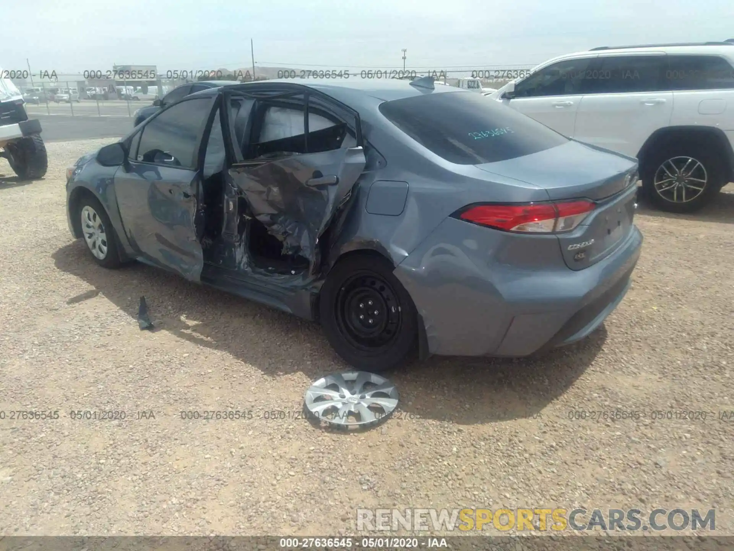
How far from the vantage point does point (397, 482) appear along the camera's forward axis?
256 centimetres

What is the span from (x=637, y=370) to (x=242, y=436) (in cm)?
232

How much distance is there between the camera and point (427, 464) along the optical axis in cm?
266

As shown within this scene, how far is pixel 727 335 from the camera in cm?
372

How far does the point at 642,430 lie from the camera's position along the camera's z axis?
285cm

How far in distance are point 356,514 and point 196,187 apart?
8.33 feet

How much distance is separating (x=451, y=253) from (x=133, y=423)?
1922 mm

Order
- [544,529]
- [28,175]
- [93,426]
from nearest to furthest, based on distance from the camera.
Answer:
[544,529], [93,426], [28,175]

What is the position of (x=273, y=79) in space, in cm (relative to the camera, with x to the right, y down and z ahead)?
(-66, -139, 399)

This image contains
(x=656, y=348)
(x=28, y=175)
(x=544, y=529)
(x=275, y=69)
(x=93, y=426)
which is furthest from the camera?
(x=275, y=69)

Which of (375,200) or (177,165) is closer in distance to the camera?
(375,200)

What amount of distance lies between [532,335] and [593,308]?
391 mm

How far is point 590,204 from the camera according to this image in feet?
9.34

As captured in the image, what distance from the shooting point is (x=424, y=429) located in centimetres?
291

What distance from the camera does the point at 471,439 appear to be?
2818mm

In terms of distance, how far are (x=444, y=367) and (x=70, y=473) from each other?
6.83ft

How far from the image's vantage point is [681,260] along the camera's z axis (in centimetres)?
512

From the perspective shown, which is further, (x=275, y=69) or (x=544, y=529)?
(x=275, y=69)

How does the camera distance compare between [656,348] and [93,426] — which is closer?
[93,426]

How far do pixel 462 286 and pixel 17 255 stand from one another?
4974mm

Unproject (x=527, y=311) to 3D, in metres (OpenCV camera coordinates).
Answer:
(0.79, 0.18, 2.77)

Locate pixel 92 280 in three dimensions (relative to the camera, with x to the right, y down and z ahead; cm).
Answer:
(-244, 5, 500)

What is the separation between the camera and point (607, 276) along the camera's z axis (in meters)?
2.98
